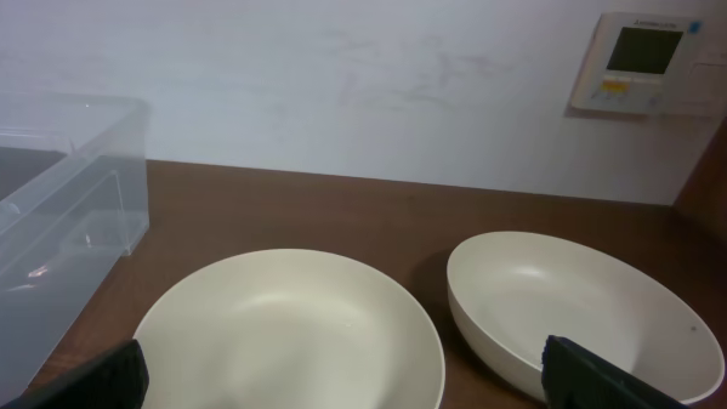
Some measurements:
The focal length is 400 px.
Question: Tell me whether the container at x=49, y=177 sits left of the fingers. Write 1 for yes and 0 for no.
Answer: 1

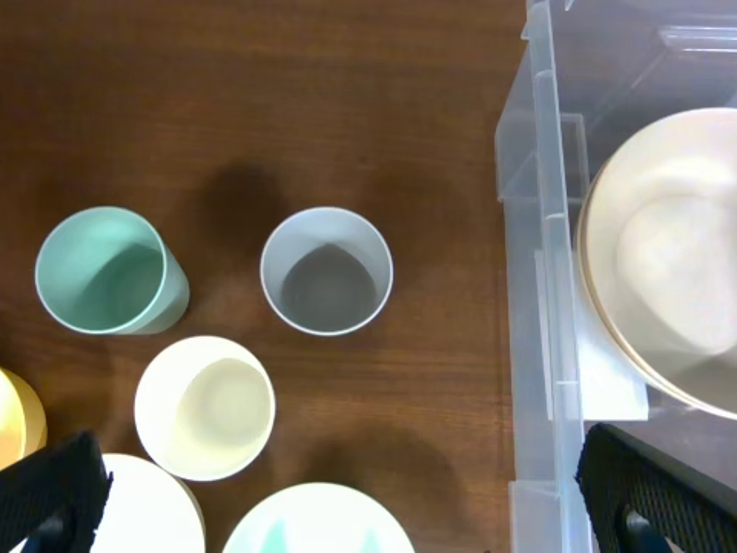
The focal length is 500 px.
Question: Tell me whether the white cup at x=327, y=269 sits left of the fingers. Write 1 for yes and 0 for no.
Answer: 1

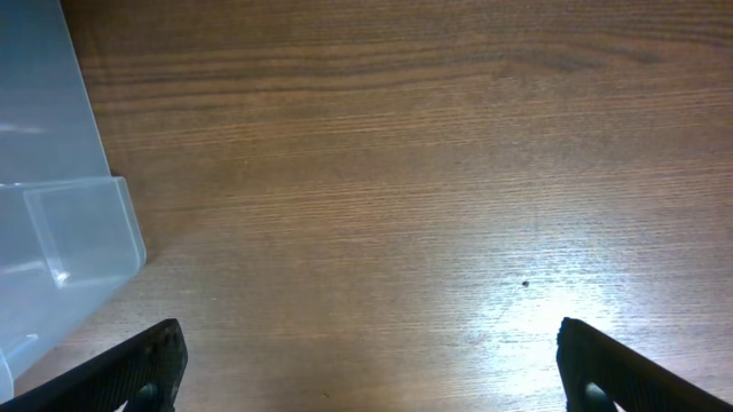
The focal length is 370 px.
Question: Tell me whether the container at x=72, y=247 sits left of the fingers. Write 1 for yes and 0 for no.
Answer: 1

